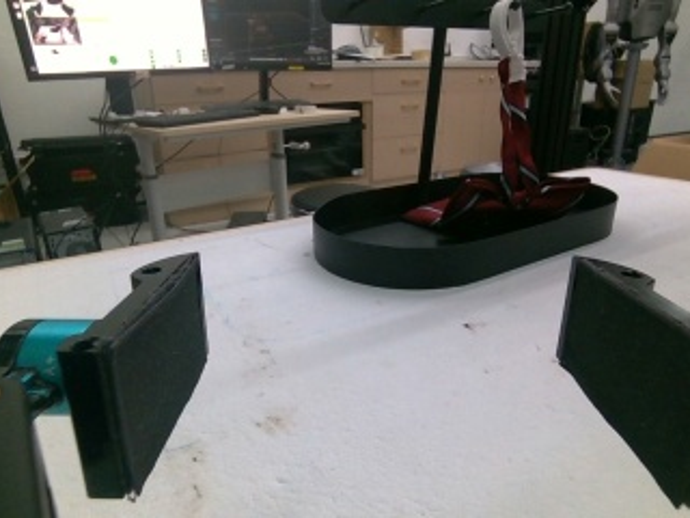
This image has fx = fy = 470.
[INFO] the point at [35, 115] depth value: 102.1 in.
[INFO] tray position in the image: [376, 253]
